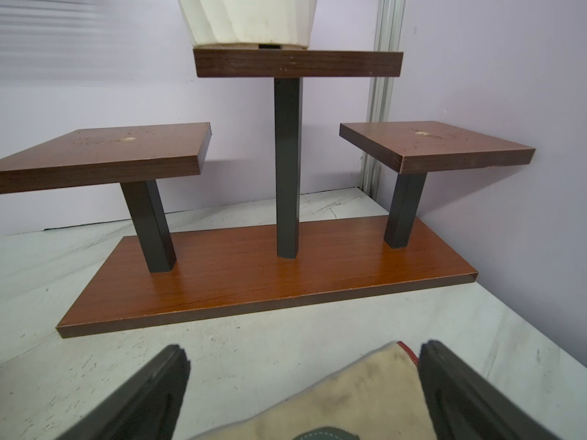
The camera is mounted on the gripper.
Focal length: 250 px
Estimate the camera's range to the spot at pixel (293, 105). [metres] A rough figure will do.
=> 0.23 m
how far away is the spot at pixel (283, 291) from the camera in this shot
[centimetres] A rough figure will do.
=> 28 cm
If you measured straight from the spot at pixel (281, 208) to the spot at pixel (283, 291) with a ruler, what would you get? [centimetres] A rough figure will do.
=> 9 cm
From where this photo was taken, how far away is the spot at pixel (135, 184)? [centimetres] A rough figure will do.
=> 25 cm
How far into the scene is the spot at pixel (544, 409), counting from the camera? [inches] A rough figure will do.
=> 8 in
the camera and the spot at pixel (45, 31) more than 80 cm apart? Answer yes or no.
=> no
